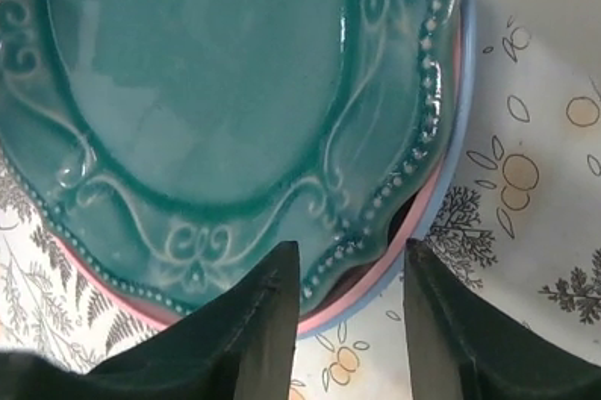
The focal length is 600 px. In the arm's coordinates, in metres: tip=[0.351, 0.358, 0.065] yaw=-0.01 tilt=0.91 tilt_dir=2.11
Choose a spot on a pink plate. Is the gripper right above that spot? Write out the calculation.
Pink plate: pixel (353, 297)
Going straight down, the gripper lands at: (378, 245)
Error right in the image: about -0.010 m
Error up in the image: about -0.017 m
Image right, in the arm's axes = (cos(yaw), sin(yaw)) = (cos(-0.01), sin(-0.01)) = (1.000, -0.010)
Image up, in the arm's axes = (-sin(yaw), cos(yaw)) = (0.010, 1.000)
Move = error right * image right + error up * image up = -0.010 * (1.000, -0.010) + (-0.017) * (0.010, 1.000) = (-0.010, -0.017) m
Target = tip + move = (0.351, 0.358) + (-0.010, -0.017) = (0.341, 0.341) m
Length of the move = sqrt((-0.010)^2 + (-0.017)^2) = 0.01972 m
Lined up (within 0.02 m)? 0.01972 < 0.02, so yes
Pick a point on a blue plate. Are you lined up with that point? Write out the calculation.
Blue plate: pixel (465, 67)
Going straight down, the gripper lands at: (378, 245)
Error right in the image: about 0.023 m
Error up in the image: about 0.046 m
Image right, in the arm's axes = (cos(yaw), sin(yaw)) = (cos(-0.01), sin(-0.01)) = (1.000, -0.010)
Image up, in the arm's axes = (-sin(yaw), cos(yaw)) = (0.010, 1.000)
Move = error right * image right + error up * image up = 0.023 * (1.000, -0.010) + 0.046 * (0.010, 1.000) = (0.023, 0.046) m
Target = tip + move = (0.351, 0.358) + (0.023, 0.046) = (0.374, 0.404) m
Length of the move = sqrt(0.023^2 + 0.046^2) = 0.051 m
Lined up (within 0.02 m)? 0.051 >= 0.02, so no
